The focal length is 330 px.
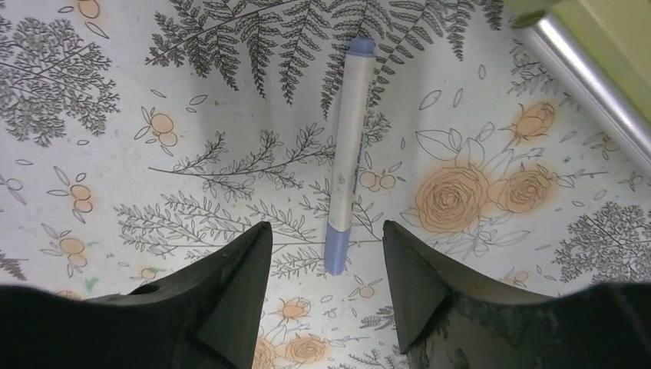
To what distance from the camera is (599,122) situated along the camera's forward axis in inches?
3.85

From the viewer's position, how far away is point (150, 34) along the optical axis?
5.59 inches

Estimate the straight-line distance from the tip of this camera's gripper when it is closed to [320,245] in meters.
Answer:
0.046

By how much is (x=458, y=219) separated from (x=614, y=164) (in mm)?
87

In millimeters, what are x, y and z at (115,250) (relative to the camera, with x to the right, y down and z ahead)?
(-122, 36, 188)

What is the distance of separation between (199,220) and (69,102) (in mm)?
81

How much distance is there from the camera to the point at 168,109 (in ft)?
0.511

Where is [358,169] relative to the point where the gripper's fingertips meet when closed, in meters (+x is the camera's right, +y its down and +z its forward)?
(0.016, -0.028, 0.017)

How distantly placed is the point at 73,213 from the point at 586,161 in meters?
0.277

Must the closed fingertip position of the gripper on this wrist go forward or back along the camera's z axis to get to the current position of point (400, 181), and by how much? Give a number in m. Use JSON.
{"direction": "forward", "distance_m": 0.027}

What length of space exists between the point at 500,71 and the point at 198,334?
0.162 metres

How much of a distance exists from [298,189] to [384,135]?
0.053m

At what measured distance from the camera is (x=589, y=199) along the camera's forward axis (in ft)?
0.611

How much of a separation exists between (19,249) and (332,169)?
0.182 metres

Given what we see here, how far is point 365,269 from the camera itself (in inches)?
7.90

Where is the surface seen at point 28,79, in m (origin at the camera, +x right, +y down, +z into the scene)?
(-0.135, -0.049, 0.147)

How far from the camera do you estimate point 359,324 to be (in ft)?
0.725

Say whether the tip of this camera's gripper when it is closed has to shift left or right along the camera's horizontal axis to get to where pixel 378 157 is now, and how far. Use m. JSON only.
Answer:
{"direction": "right", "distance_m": 0.026}

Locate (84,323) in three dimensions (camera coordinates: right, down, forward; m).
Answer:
(-0.031, 0.017, 0.041)

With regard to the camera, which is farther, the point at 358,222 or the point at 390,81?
the point at 358,222

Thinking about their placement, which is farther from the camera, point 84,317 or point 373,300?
point 373,300

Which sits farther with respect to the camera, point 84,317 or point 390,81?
point 390,81

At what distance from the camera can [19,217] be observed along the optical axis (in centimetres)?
17.6

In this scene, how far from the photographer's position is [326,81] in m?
0.153

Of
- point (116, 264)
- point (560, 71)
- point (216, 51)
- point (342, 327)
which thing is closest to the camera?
point (560, 71)

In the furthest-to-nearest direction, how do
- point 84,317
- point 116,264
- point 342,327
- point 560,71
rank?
point 342,327, point 116,264, point 560,71, point 84,317

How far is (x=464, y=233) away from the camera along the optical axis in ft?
0.633
